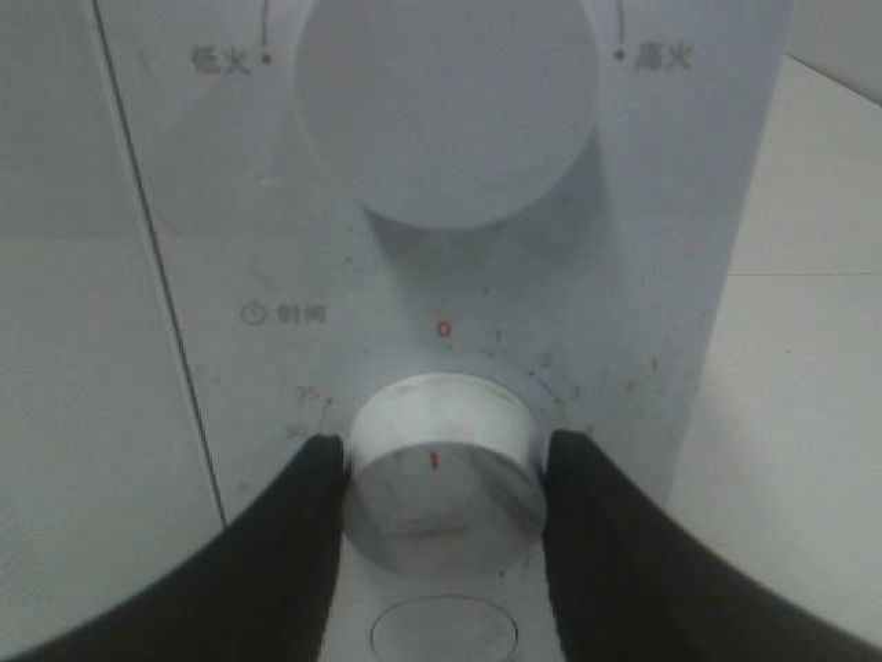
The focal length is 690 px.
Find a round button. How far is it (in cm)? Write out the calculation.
Pixel: (444, 636)
Endpoints: (372, 628), (517, 628)
Apparent size = 517 - 372 = 145 px
True size ≈ 3.5 cm
Distance = focal length · true size / apparent size = 690 · 3.5 / 145 = 16.7 cm
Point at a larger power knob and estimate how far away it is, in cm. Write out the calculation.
Pixel: (448, 104)
Endpoints: (299, 115), (594, 115)
Apparent size = 594 - 299 = 295 px
True size ≈ 3.7 cm
Distance = focal length · true size / apparent size = 690 · 3.7 / 295 = 8.7 cm
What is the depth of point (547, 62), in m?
0.082
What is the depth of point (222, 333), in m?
0.124
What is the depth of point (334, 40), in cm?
8.1
